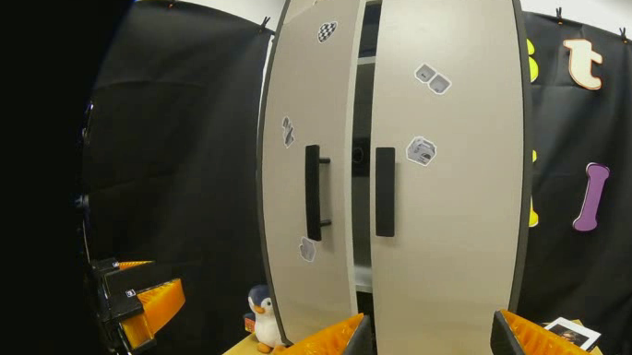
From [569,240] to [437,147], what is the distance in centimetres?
78.8

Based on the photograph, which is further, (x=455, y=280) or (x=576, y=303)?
(x=576, y=303)

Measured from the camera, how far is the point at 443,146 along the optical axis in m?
0.378

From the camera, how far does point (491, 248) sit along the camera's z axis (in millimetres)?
342

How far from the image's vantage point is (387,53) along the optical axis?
41.9cm

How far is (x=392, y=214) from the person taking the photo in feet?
1.320

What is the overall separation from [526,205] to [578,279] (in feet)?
2.563

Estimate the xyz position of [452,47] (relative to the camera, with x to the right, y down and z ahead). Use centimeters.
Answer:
(19.1, -25.6, 37.1)

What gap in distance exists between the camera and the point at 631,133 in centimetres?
51.0

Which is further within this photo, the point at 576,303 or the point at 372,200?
the point at 576,303

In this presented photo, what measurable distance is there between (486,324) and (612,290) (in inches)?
34.41

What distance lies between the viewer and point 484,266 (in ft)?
1.132

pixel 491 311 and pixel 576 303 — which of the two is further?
pixel 576 303

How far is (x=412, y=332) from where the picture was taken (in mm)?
397

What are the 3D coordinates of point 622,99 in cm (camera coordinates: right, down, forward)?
(109.5, -46.5, 52.5)

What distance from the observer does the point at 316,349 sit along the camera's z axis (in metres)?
0.105

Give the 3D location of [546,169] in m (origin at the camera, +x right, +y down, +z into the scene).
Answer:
(0.753, -0.066, 0.704)

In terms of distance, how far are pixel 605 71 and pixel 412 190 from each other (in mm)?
1099

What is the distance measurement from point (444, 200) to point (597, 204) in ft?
2.629

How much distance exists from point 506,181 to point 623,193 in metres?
0.826

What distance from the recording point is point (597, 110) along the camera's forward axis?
595 millimetres
